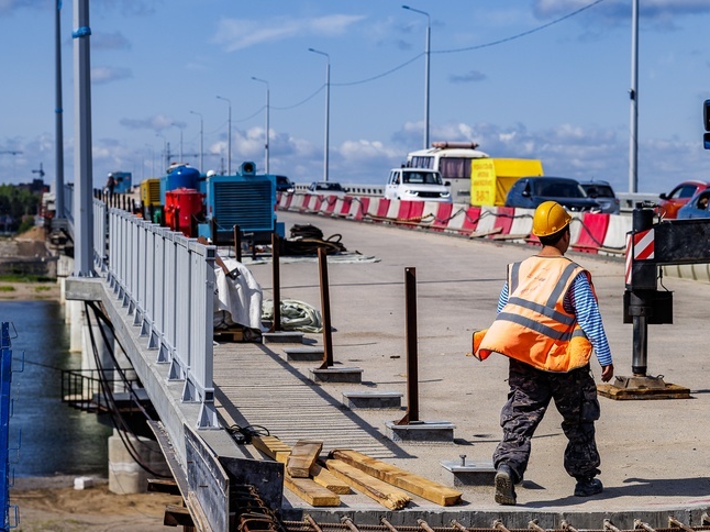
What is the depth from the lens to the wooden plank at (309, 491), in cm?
806.2
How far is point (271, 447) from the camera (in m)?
9.258
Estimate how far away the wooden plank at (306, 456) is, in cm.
864.1
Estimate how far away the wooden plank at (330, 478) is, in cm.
838.3
